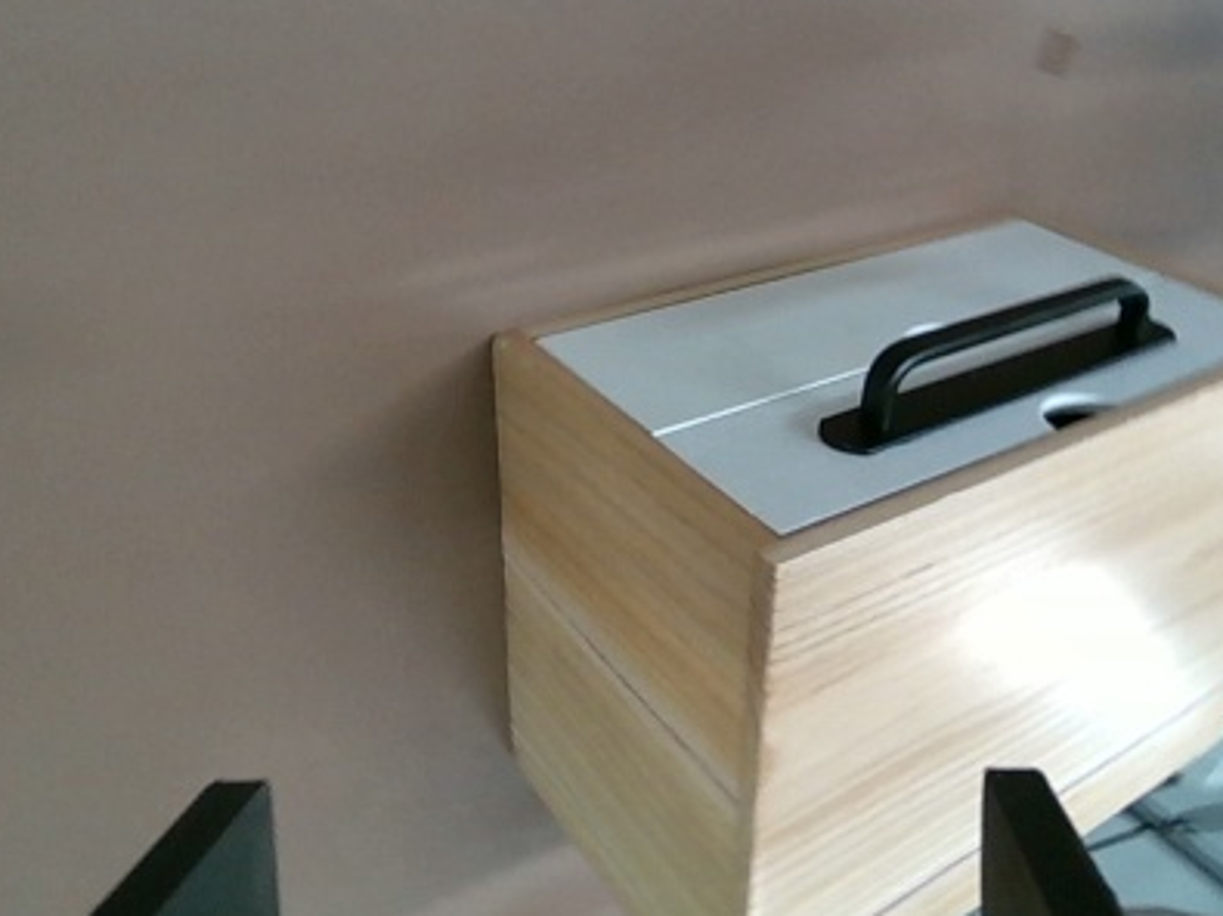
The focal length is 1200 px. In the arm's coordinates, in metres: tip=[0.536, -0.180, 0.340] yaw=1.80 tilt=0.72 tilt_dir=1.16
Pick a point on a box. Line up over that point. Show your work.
Box: pixel (921, 611)
Going straight down, the gripper lands at: (104, 149)
Error right in the image ≈ 0.205 m
Error up in the image ≈ -0.168 m
Image right, in the arm's axes = (cos(yaw), sin(yaw)) = (cos(1.80), sin(1.80)) = (-0.227, 0.974)
Image up, in the arm's axes = (-sin(yaw), cos(yaw)) = (-0.974, -0.227)
Move = error right · image right + error up · image up = 0.205 · (-0.227, 0.974) + (-0.168) · (-0.974, -0.227) = (0.117, 0.238) m
Goal = tip + move = (0.536, -0.180) + (0.117, 0.238) = (0.653, 0.058) m
Length of the move = √(0.117² + 0.238²) = 0.265 m
Lined up before the move (within 0.02 m)? 0.265 ≥ 0.02, so no
